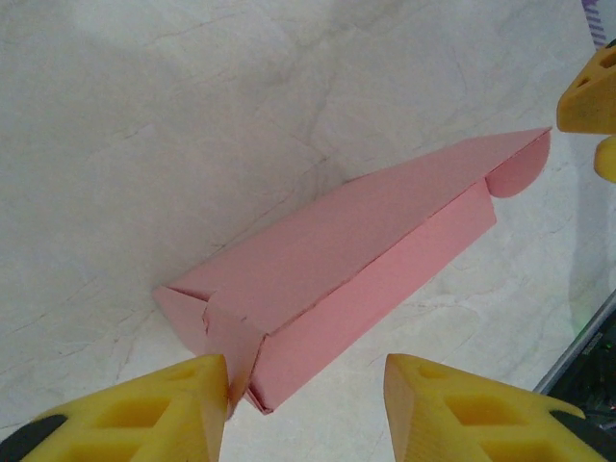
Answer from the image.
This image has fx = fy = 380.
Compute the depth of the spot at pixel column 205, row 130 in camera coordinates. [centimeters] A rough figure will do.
The depth is 23 cm.
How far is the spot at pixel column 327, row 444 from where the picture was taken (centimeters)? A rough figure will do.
Roughly 25 cm.
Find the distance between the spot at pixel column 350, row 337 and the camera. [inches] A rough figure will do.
Maybe 6 in.
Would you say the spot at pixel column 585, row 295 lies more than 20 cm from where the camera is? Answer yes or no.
Yes.
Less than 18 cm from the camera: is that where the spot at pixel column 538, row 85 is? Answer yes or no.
No.
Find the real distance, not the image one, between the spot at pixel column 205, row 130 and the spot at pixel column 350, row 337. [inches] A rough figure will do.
~6 in
